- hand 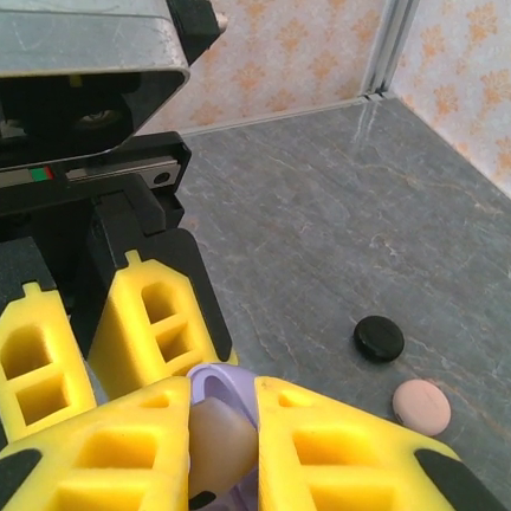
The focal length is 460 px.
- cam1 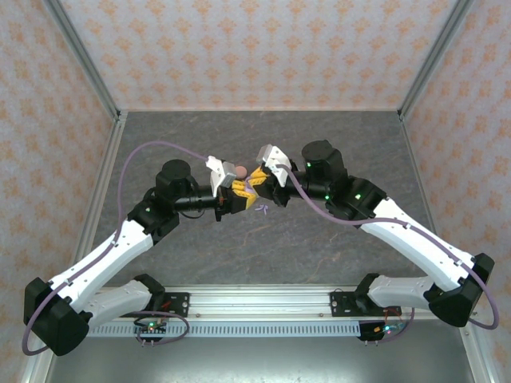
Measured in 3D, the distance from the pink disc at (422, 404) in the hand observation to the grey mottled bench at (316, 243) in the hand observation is 0.22 m.
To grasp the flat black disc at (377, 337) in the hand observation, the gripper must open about 0.05 m.
